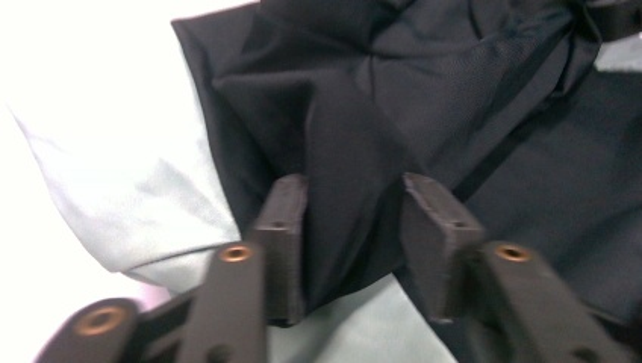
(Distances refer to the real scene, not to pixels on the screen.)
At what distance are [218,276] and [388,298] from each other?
0.197ft

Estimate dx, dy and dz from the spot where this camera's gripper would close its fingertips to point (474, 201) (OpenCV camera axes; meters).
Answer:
(0.055, 0.001, 0.025)

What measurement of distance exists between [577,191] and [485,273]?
12.4cm

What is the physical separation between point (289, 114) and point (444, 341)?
0.086 m

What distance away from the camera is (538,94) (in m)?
0.177

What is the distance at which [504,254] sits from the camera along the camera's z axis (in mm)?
65

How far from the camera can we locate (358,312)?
101 millimetres

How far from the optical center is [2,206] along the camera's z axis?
0.143m

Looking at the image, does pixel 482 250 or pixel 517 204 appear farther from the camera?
pixel 517 204

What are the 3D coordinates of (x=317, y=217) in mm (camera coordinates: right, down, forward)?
(-1, 10, 90)

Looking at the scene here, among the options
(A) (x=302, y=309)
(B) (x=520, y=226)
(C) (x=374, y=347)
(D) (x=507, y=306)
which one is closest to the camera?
(D) (x=507, y=306)

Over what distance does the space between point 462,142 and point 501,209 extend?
0.110ft

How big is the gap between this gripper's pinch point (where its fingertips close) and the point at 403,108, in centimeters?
6.1

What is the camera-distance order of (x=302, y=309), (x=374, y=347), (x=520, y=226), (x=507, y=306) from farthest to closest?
(x=520, y=226) → (x=374, y=347) → (x=302, y=309) → (x=507, y=306)

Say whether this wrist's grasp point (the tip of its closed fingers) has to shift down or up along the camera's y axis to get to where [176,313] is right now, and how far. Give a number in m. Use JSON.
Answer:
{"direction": "down", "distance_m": 0.018}

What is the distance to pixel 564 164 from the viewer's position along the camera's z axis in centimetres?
16.1

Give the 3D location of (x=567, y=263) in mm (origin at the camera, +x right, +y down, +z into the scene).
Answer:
(90, 30, 120)

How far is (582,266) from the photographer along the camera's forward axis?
122 millimetres

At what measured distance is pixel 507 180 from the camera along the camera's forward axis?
150mm

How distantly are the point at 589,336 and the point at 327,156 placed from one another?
2.60 inches

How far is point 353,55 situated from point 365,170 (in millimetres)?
104

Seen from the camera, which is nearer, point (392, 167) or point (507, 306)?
point (507, 306)

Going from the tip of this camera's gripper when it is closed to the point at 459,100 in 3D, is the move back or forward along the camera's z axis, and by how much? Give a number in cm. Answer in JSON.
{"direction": "forward", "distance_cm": 3.9}

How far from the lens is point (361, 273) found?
0.329ft

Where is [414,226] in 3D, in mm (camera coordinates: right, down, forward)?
(25, 12, 88)

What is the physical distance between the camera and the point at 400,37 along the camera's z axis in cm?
18.3

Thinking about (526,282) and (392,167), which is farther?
(392,167)
